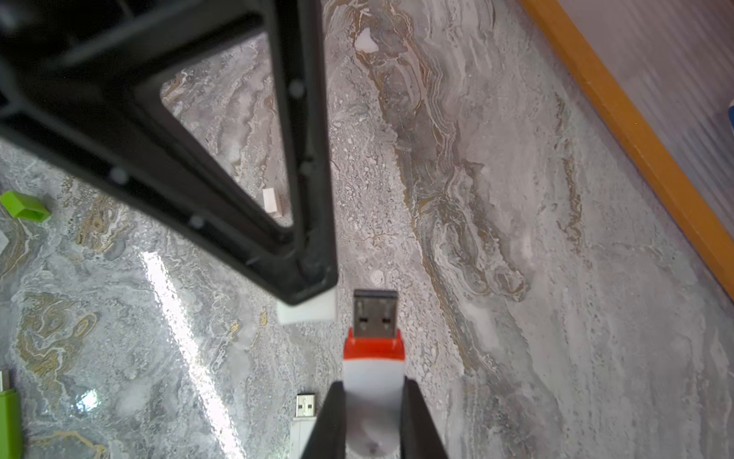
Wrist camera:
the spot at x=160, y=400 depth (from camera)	8 inches.
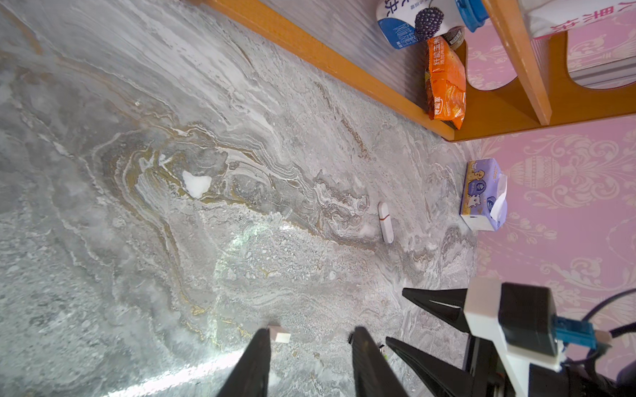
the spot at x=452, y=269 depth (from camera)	21 inches.
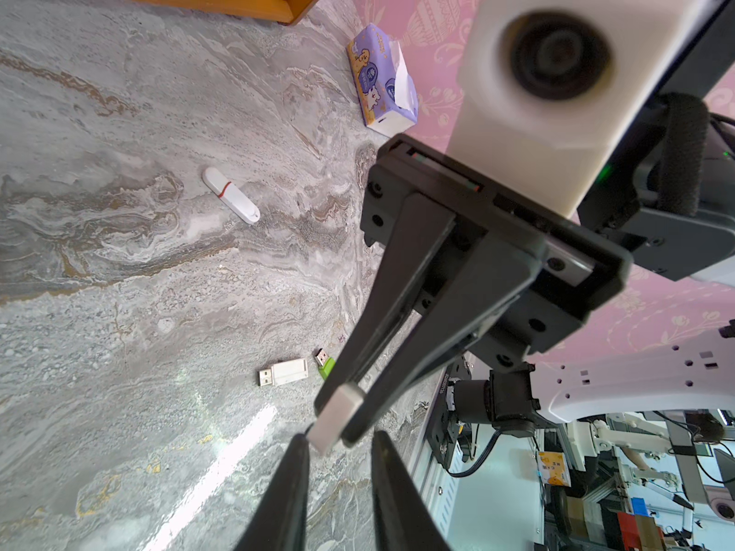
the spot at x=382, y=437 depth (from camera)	4 inches.
